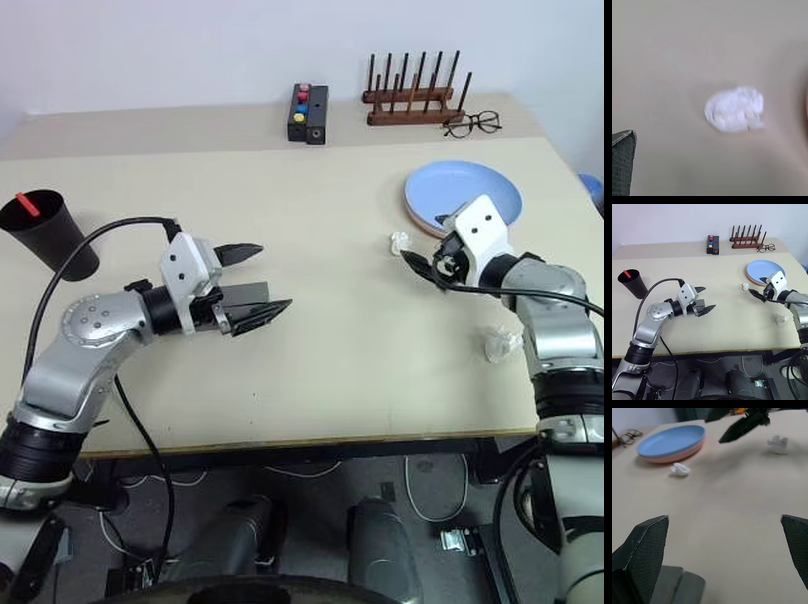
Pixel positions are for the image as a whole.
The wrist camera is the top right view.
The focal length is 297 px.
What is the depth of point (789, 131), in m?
0.228
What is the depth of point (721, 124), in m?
0.211
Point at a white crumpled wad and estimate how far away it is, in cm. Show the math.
Location: (736, 108)
Edges: (705, 115), (763, 105)
Span in pixels = √((763 - 705)² + (115 - 105)²) = 59 px
True span ≈ 4.2 cm
Depth = focal length · true span / span in pixels = 297 · 4.2 / 59 = 21.1 cm
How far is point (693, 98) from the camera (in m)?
0.224
